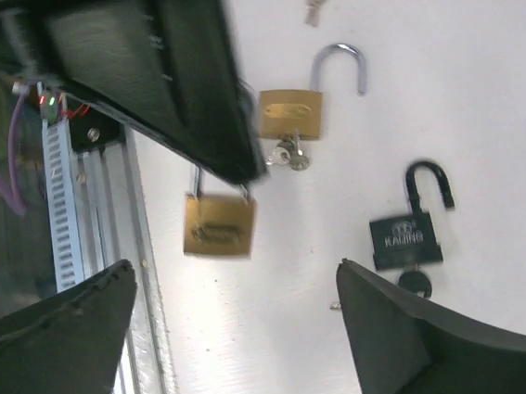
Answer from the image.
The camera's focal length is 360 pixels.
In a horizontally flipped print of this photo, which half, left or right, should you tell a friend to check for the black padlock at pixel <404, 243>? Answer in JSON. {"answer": "left"}
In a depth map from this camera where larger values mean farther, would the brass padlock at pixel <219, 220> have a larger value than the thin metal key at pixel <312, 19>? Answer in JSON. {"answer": "no"}
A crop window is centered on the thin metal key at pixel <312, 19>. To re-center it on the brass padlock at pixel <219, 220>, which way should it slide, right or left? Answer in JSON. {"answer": "left"}
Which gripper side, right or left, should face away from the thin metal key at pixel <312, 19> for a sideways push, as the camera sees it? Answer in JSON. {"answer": "left"}
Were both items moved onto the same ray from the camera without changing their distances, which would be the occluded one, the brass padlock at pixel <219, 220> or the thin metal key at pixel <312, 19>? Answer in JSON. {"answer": "the thin metal key"}
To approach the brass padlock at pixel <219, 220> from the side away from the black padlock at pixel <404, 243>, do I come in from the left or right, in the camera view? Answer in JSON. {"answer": "left"}
